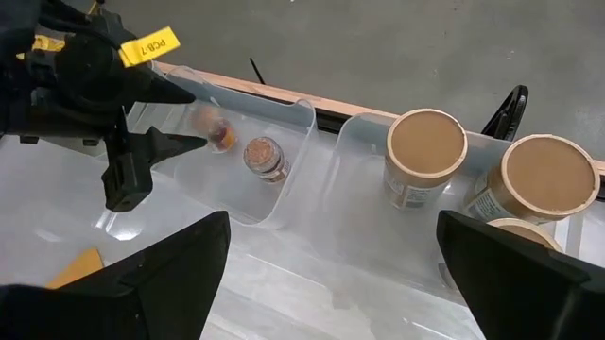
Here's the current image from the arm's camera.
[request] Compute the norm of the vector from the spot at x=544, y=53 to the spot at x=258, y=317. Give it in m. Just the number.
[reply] 1.448
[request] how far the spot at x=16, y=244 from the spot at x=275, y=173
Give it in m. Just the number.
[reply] 0.404
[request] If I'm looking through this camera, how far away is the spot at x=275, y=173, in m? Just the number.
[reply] 0.348
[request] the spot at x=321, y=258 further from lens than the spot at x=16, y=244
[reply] No.
